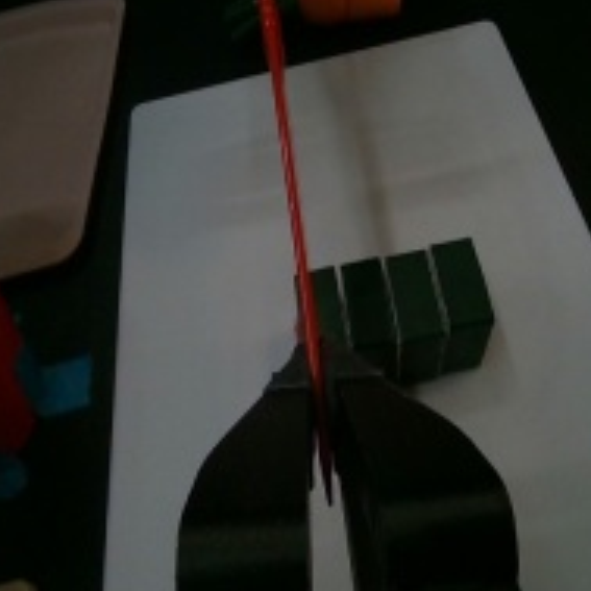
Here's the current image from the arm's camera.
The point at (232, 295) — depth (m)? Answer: 0.282
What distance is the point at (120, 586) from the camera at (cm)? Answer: 22.8
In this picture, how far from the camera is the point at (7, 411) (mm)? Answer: 253
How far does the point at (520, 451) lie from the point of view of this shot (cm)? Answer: 22.8
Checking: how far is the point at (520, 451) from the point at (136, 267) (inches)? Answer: 8.8
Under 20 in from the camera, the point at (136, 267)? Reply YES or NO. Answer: YES
